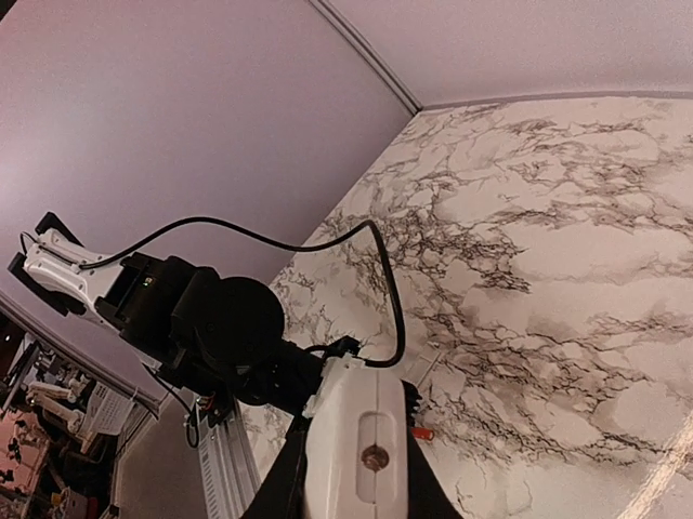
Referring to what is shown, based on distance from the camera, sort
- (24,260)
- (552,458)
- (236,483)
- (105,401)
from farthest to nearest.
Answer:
(105,401) > (236,483) > (24,260) > (552,458)

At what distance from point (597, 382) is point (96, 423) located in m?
1.25

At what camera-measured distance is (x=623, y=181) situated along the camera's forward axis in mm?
313

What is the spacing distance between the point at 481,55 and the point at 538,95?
13.3 centimetres

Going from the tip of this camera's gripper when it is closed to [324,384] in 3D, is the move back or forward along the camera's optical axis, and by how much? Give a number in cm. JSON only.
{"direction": "forward", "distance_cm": 18.9}

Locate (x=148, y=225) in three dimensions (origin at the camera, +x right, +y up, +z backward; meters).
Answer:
(-0.416, 0.069, -0.748)

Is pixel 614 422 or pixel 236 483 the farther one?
pixel 236 483

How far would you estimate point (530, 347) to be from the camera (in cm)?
29.7

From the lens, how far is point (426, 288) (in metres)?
0.45

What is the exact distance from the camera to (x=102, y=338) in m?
0.77

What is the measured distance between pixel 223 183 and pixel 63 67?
1.547ft

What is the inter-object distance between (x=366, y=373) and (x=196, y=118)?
2.605ft

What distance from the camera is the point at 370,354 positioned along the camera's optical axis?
0.45 m

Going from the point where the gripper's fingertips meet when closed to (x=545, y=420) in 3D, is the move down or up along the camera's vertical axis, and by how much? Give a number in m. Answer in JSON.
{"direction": "down", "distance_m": 0.078}

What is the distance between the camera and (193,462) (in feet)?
1.86

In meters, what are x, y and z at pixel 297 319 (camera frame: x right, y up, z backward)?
(-0.070, -0.108, -0.634)

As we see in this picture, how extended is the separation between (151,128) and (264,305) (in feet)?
2.17

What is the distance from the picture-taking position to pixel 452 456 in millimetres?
283

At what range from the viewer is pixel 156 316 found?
269mm

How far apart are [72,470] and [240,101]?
3539 millimetres

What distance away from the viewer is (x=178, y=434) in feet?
2.21

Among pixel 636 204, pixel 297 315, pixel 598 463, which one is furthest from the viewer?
pixel 297 315

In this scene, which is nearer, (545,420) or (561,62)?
(545,420)

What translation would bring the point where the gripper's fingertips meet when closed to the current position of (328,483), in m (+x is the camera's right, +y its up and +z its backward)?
(-0.004, 0.011, 0.036)

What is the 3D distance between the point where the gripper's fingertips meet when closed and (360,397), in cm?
3.1

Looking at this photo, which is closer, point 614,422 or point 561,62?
point 614,422

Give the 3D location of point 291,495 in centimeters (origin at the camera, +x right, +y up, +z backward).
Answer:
(-0.9, -4.7, -6.2)
